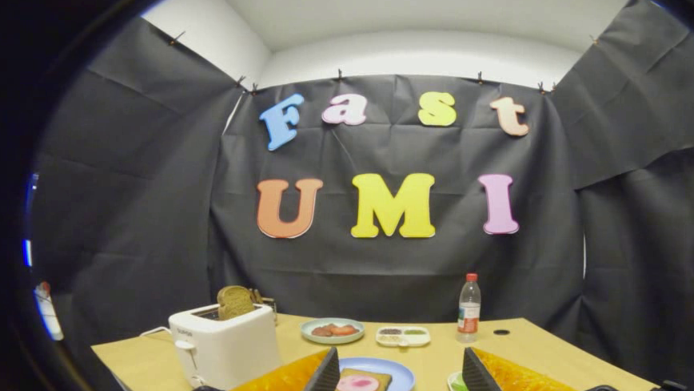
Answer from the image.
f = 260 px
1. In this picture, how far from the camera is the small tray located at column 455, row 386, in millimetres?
303 mm or so.
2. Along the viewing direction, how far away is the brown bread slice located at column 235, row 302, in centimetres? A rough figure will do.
The brown bread slice located at column 235, row 302 sits about 40 cm away.
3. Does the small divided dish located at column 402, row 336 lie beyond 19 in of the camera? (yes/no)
Yes
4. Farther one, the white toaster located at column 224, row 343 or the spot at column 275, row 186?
The spot at column 275, row 186 is farther.
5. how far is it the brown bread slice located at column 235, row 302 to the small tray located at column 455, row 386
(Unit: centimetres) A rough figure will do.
Straight line: 44 cm.
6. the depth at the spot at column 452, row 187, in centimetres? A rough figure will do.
It's 102 cm away.
